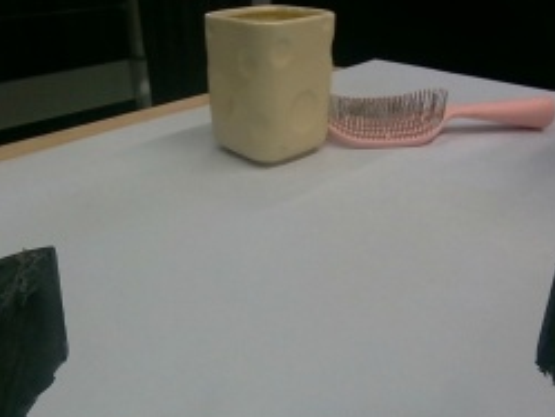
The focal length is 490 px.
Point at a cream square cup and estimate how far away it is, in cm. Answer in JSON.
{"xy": [268, 41], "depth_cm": 34.0}
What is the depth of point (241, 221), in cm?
32.3
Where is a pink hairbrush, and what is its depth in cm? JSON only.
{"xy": [400, 121], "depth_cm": 44.9}
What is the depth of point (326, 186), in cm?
36.7
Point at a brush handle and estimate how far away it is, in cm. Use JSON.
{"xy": [522, 112], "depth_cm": 45.0}
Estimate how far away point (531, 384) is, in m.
0.205
